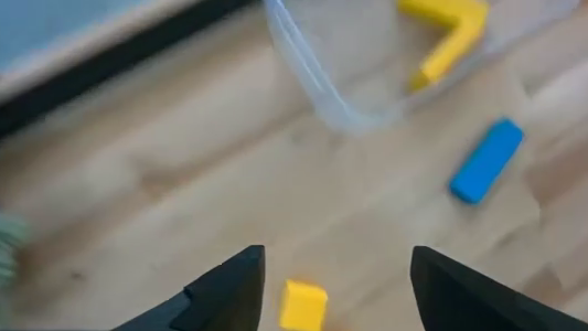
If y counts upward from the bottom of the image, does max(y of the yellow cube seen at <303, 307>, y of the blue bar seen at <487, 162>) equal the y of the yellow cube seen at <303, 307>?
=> no
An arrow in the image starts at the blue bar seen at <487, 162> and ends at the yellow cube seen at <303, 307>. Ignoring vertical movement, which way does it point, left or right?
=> left
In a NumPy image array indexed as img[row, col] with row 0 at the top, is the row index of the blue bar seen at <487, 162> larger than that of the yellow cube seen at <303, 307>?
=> no
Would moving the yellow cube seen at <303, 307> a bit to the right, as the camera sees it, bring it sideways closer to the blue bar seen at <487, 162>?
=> yes
